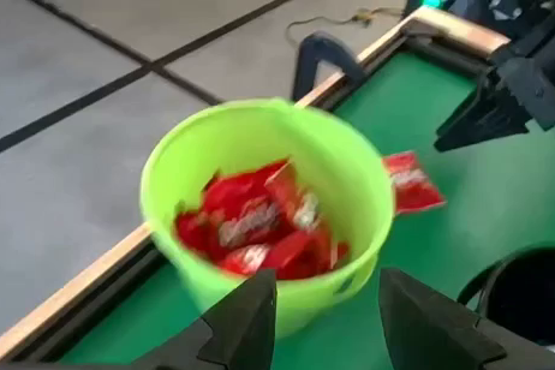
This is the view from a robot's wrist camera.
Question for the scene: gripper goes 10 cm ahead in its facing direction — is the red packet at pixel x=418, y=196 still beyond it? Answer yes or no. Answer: Yes.
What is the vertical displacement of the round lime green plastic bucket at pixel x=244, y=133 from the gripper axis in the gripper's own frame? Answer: 1.7 cm up.
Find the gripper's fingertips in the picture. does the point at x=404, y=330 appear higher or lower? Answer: Lower.
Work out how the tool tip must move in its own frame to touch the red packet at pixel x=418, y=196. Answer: 11.2 cm right; 5.7 cm down; 28.3 cm forward.
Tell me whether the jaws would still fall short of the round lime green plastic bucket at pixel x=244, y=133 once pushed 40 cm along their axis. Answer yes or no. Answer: No.
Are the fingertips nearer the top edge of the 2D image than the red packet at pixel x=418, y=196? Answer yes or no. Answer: No.
